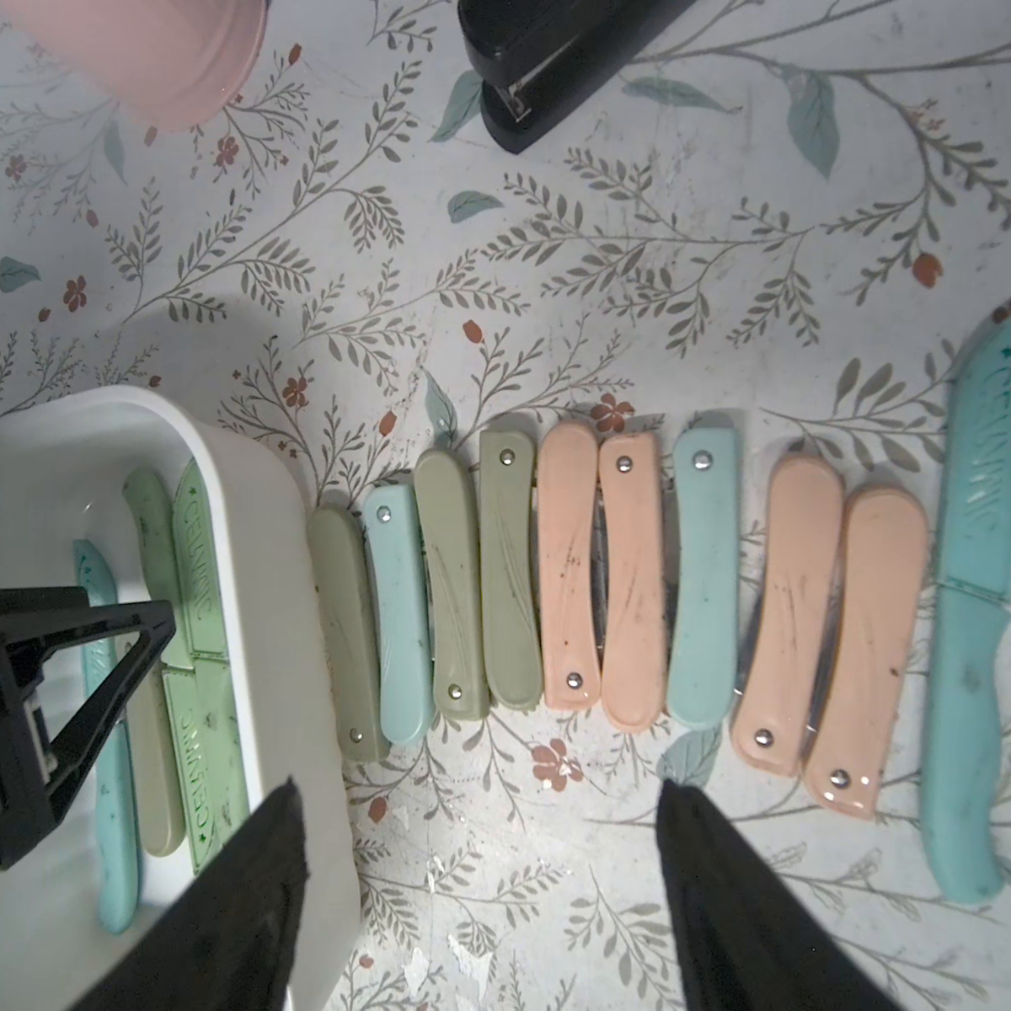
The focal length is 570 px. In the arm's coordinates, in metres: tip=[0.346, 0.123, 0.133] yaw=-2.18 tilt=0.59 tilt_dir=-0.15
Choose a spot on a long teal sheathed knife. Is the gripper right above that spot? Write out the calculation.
Long teal sheathed knife: pixel (976, 569)
Where the gripper would land: (586, 666)
Gap right in the image: about 0.120 m
Gap up in the image: about 0.036 m
Image right, in the arm's axes = (cos(yaw), sin(yaw)) = (cos(-2.18), sin(-2.18)) = (-0.572, -0.820)
Image up, in the arm's axes = (-sin(yaw), cos(yaw)) = (0.820, -0.572)
Move = gap right * image right + gap up * image up = 0.120 * (-0.572, -0.820) + 0.036 * (0.820, -0.572) = (-0.039, -0.119) m
Target = tip + move = (0.346, 0.123) + (-0.039, -0.119) = (0.307, 0.004) m
Length of the move = sqrt((-0.039)^2 + (-0.119)^2) = 0.125 m
Lined up (within 0.02 m)? 0.125 >= 0.02, so no
